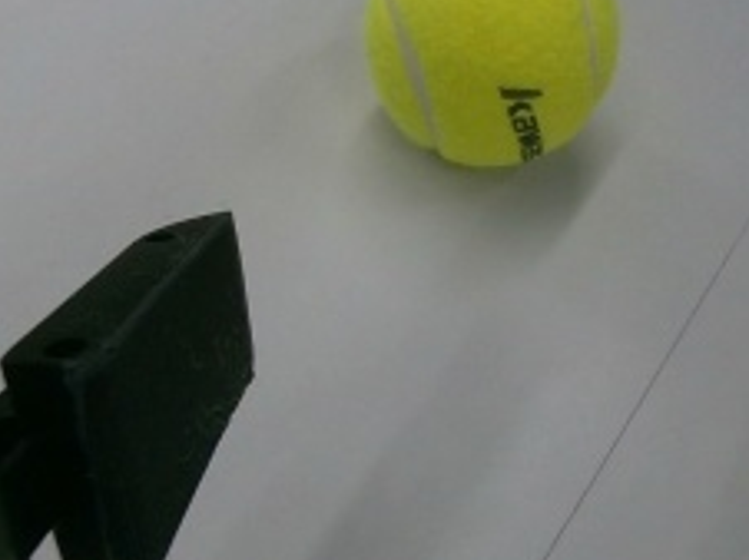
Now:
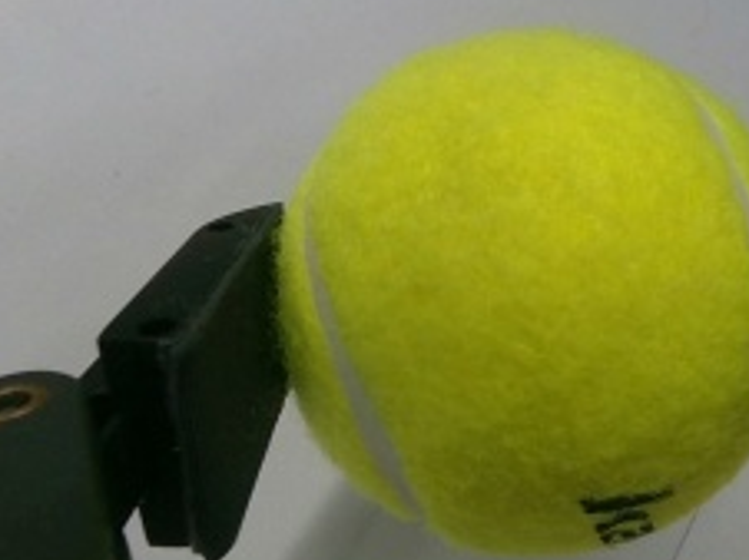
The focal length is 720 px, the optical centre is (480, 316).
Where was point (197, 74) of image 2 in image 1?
out of view
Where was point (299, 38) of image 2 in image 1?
out of view
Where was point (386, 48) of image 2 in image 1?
out of view
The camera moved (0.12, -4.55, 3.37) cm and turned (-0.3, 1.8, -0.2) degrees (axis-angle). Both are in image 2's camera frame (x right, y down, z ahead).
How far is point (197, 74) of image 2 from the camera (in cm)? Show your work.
In image 1: out of view, so can't triangulate
Estimated depth ~ 20.1 cm
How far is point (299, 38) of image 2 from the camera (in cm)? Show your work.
In image 1: out of view, so can't triangulate
Estimated depth ~ 21.4 cm
